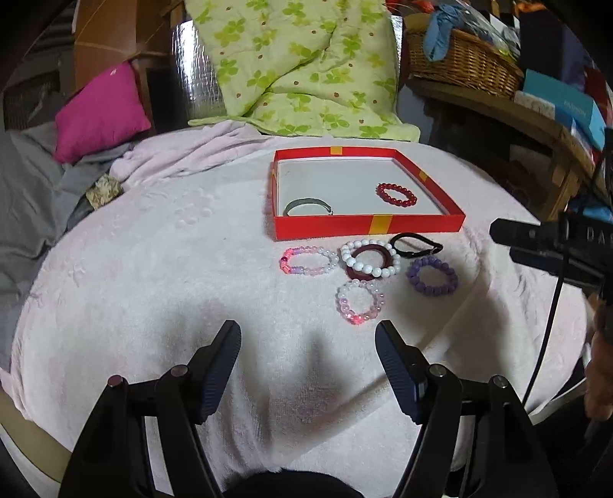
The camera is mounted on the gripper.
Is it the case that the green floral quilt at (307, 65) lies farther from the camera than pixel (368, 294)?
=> yep
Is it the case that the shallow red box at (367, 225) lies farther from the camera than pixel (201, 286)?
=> yep
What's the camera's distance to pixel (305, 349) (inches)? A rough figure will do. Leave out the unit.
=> 7
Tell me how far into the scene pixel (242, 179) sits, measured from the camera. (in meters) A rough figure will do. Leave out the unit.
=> 0.41
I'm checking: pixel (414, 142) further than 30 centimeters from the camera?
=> yep
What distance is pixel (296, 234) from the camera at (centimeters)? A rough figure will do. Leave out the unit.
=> 27
